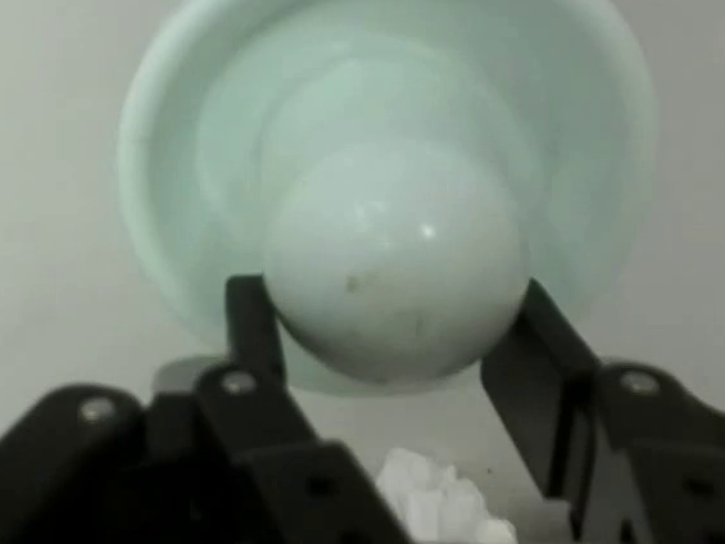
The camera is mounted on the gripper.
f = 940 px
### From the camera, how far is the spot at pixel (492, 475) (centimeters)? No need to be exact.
44

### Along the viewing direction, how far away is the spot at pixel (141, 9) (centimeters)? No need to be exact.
31

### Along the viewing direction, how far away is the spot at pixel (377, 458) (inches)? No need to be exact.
17

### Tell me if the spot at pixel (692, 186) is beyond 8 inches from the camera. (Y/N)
Y

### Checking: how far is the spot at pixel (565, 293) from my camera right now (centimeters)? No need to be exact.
20

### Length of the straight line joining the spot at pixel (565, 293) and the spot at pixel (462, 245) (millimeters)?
52

